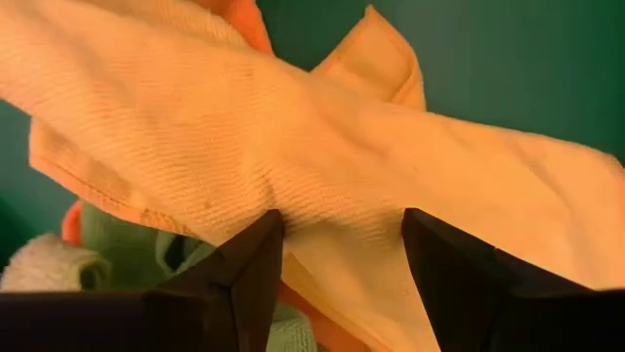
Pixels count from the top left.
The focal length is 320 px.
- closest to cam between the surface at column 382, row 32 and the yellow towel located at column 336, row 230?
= yellow towel located at column 336, row 230
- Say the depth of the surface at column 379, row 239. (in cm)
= 11.7
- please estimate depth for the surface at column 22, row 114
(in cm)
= 19.4
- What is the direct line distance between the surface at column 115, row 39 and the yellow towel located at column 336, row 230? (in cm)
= 10.4
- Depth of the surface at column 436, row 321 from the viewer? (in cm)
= 8.4
